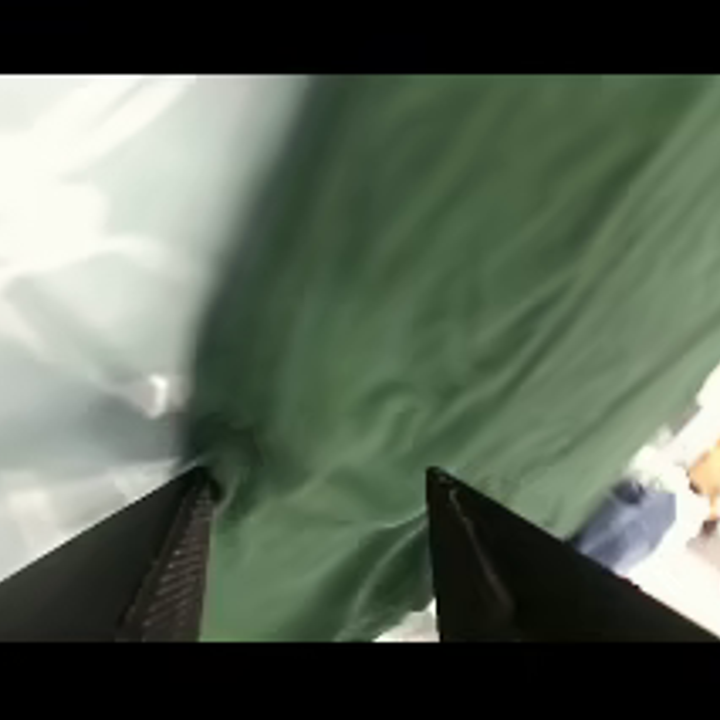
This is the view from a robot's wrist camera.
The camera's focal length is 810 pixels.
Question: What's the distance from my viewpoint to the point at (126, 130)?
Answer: 0.108 m.

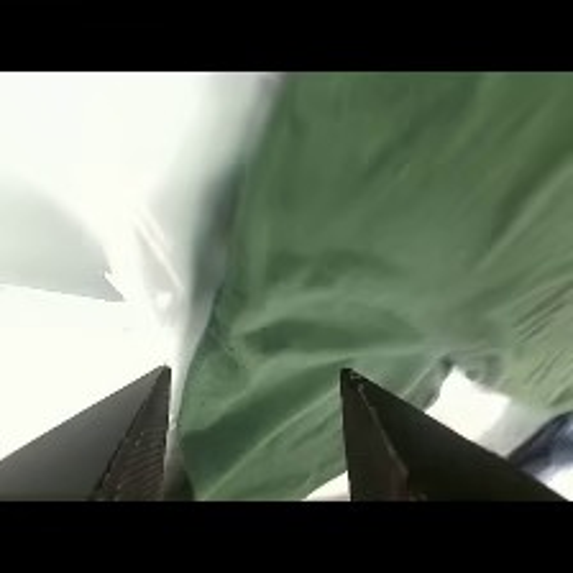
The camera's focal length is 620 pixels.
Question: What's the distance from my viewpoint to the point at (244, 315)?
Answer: 0.218 m.

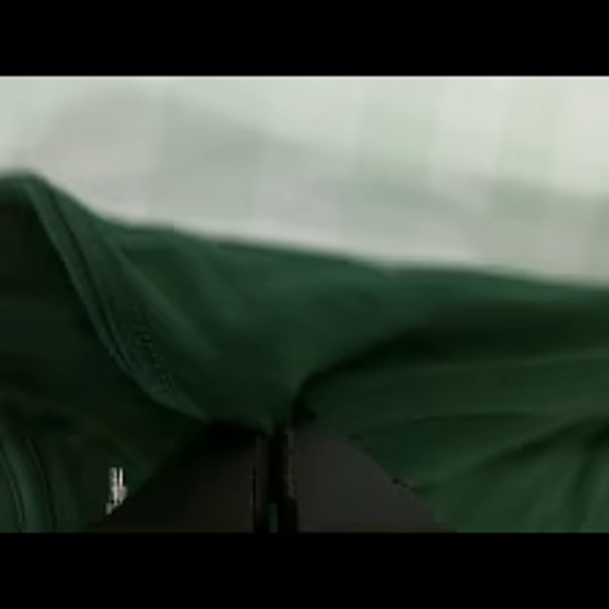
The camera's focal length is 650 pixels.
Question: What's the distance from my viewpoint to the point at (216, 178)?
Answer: 0.230 m.

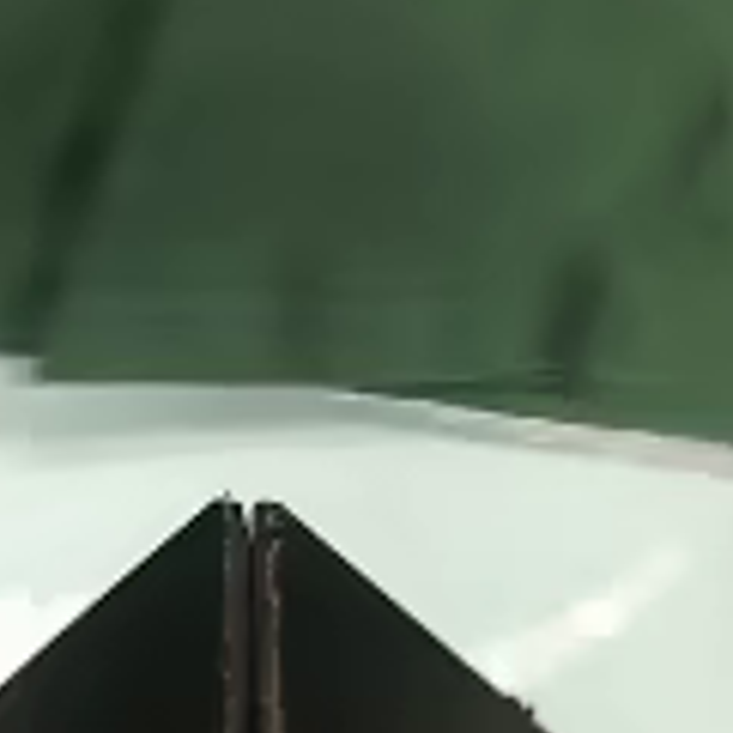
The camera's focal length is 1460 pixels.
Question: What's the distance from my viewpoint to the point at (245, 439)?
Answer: 0.318 m.

